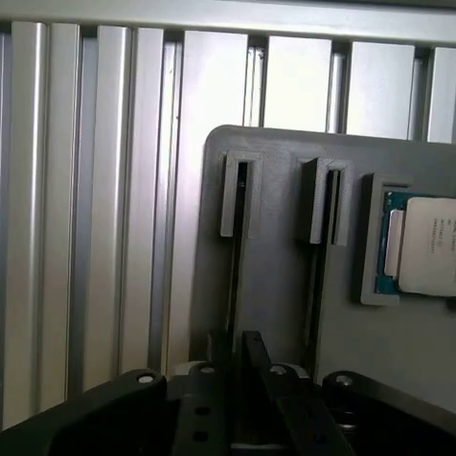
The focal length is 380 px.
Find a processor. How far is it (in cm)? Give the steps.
Location: (442, 245)
Endpoints: (436, 296), (443, 196)
Size in pixels = √((443 − 436)² + (296 − 196)²) = 100 px
True size ≈ 4.4 cm
Distance from the camera = focal length × true size / size in pixels = 380 × 4.4 / 100 = 16.7 cm
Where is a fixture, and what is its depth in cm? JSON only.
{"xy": [284, 317], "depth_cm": 17.6}
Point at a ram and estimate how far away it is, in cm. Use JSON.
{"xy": [234, 267], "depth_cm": 17.2}
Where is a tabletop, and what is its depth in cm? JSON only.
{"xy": [14, 239], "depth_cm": 18.2}
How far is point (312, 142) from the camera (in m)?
0.173
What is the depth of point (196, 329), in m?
0.179
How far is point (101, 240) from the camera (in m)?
0.183
